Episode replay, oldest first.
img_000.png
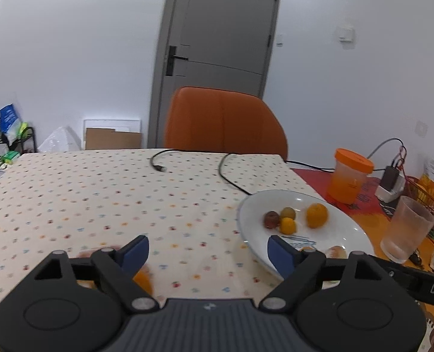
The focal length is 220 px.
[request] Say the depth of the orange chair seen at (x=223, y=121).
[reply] 740 mm
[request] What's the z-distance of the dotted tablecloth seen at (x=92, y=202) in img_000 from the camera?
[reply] 305 mm
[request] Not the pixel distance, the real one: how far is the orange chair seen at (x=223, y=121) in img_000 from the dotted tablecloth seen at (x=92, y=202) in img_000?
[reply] 535 mm
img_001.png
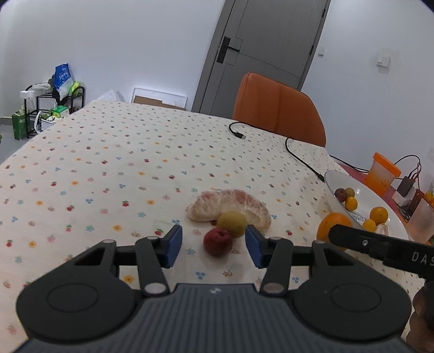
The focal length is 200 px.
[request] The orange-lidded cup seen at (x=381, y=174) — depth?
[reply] 407 mm
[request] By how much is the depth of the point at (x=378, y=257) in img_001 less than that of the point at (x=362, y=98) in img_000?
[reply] 732 mm
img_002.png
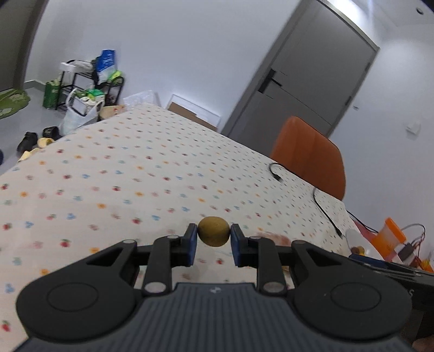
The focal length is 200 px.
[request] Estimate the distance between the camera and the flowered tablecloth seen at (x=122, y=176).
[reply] 216 mm
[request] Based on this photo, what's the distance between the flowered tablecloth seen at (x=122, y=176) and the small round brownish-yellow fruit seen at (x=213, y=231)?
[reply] 139 mm
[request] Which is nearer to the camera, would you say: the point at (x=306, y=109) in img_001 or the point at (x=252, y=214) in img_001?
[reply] the point at (x=252, y=214) in img_001
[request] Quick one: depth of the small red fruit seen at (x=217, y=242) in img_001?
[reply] 158 mm
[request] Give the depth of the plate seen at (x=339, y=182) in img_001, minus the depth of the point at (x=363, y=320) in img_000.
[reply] 291 mm
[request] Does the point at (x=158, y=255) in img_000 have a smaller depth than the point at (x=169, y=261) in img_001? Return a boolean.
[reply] false
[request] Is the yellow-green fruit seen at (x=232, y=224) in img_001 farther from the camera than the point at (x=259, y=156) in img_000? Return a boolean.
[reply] false
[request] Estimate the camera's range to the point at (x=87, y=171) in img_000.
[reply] 386 mm
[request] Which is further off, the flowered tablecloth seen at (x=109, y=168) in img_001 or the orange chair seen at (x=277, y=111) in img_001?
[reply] the orange chair
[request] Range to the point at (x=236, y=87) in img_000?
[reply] 1677 mm
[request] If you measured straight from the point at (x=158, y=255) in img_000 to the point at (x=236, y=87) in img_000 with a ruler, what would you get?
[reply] 1659 mm
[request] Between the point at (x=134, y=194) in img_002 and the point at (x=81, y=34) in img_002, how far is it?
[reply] 2163 mm
